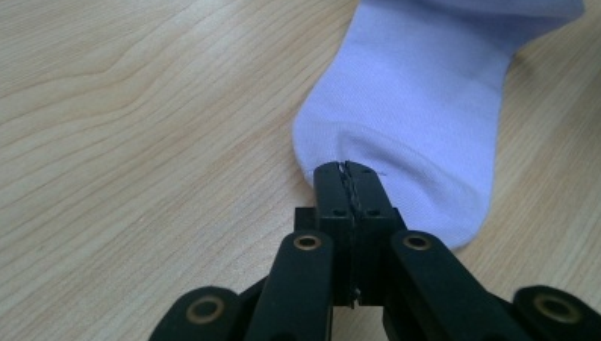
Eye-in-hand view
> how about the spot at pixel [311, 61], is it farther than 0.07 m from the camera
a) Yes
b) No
a)
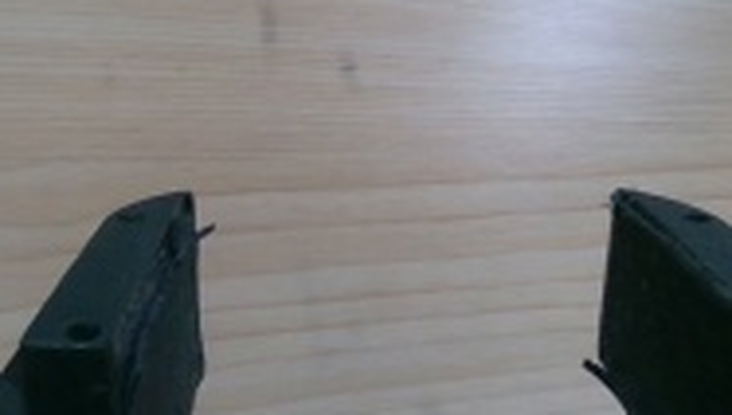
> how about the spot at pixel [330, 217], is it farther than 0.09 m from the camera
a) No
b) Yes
b)
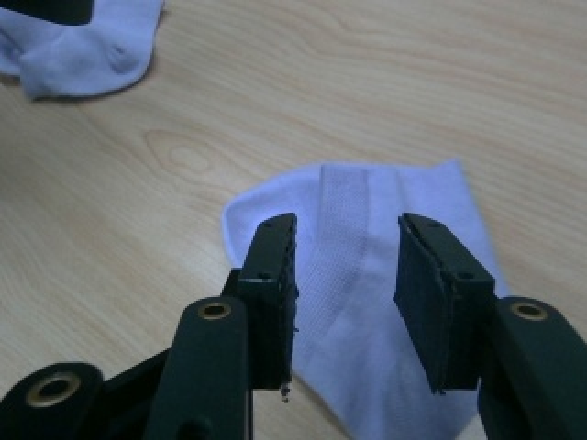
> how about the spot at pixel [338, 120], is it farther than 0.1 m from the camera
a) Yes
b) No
a)
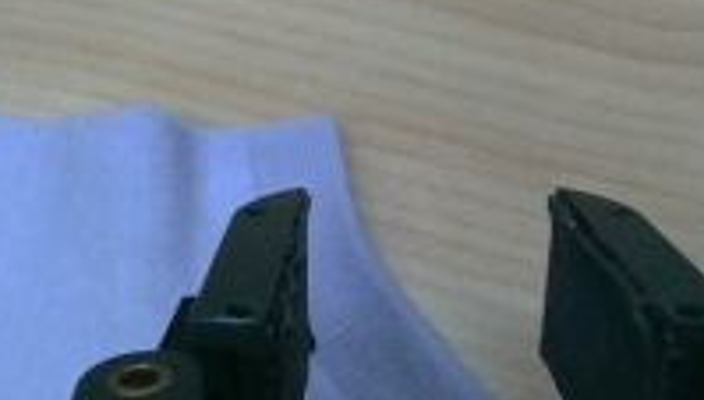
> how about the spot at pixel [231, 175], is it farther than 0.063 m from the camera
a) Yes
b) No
a)
